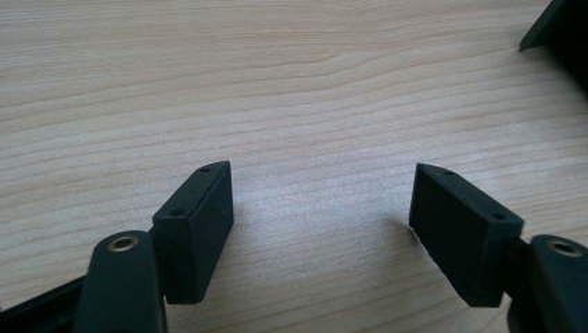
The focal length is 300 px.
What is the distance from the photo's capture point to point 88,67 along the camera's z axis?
144 millimetres

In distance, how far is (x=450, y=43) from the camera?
0.16 m

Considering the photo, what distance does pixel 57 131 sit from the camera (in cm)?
12.6

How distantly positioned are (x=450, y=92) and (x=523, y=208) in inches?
2.41

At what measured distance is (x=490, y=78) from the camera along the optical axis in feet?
0.49

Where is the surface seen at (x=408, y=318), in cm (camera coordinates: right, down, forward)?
(3.7, 4.9, 9.7)

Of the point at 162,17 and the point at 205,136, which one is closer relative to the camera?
the point at 205,136

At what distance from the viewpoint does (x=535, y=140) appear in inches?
5.21

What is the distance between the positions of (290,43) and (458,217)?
0.12m

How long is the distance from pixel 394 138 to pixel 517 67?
0.281 ft

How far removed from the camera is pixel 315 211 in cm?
11.3

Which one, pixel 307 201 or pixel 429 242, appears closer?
pixel 429 242

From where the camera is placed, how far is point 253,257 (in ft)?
0.34

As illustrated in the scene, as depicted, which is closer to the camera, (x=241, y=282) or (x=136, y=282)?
(x=136, y=282)

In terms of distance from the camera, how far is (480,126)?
13.5cm

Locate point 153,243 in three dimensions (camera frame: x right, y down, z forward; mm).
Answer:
(-30, 16, 64)

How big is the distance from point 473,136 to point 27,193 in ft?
0.60

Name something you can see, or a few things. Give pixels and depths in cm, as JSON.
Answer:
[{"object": "basket", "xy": [562, 32], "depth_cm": 15.6}]
